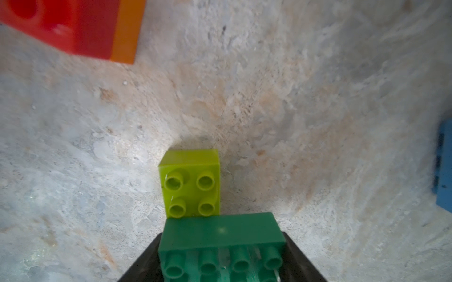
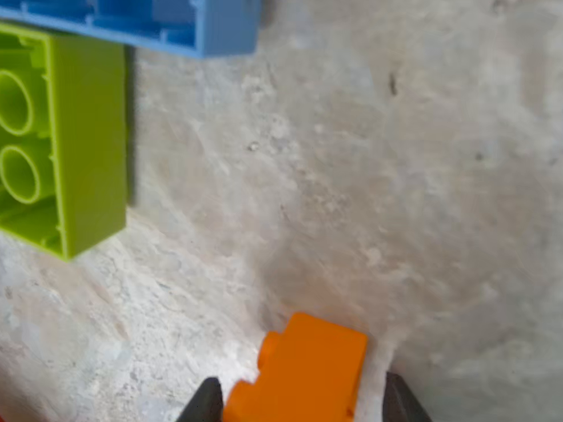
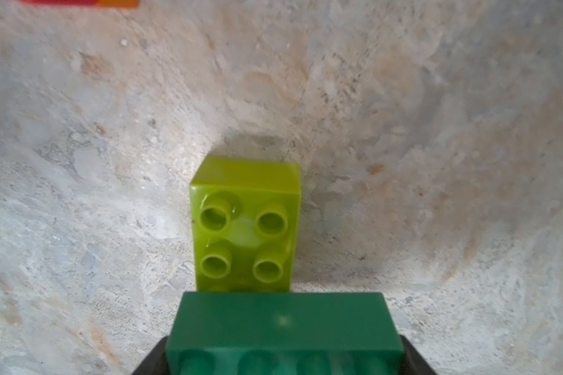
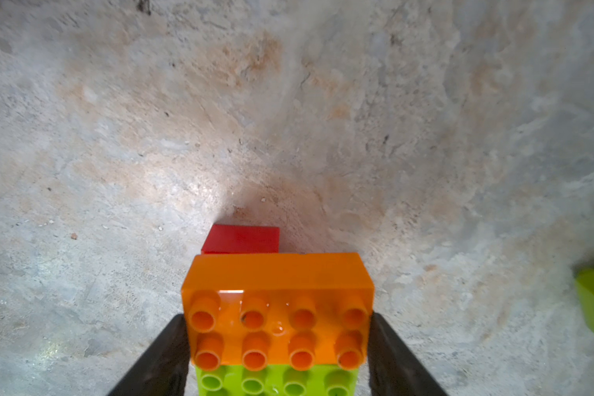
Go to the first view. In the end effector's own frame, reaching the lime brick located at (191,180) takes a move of 1.5 centimetres to the left, 3.7 centimetres up and 0.5 centimetres forward.
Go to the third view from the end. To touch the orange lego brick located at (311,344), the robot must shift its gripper 0.3 centimetres to the right, 1.3 centimetres up and 0.2 centimetres forward.
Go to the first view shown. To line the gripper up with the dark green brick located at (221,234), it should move 0.1 centimetres to the right and 1.7 centimetres up.
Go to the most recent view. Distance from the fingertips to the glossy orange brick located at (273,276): 2.0 centimetres.
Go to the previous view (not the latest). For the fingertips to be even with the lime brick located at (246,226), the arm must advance 1.0 centimetres.
